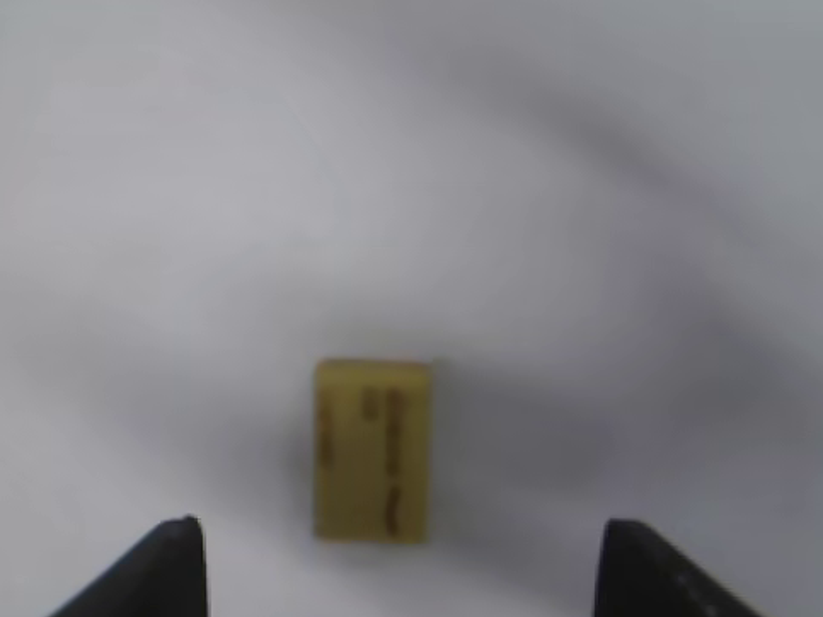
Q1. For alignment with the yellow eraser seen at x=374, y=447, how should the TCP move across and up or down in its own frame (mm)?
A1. left by 3 and up by 4

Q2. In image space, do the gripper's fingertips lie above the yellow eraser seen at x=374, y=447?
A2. no

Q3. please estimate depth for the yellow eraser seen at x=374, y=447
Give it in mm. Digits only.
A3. 149

